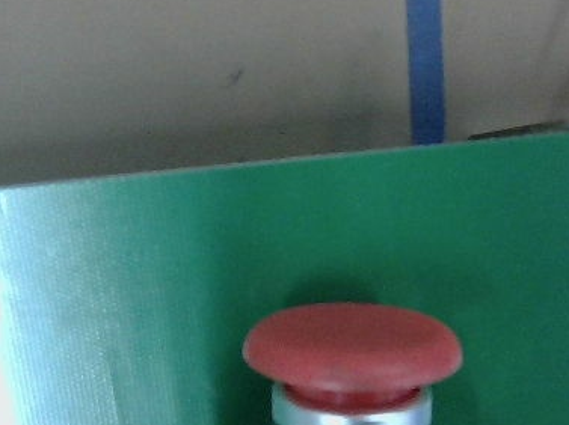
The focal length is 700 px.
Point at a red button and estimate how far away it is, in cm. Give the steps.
Location: (341, 356)
Endpoints: (245, 357), (461, 357)
Size in pixels = 461 - 245 = 216 px
True size: about 4.0 cm
Depth = focal length * true size / size in pixels = 700 * 4.0 / 216 = 13.0 cm
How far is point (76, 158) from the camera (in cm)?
21.2
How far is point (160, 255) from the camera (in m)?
0.149
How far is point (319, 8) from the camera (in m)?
0.205
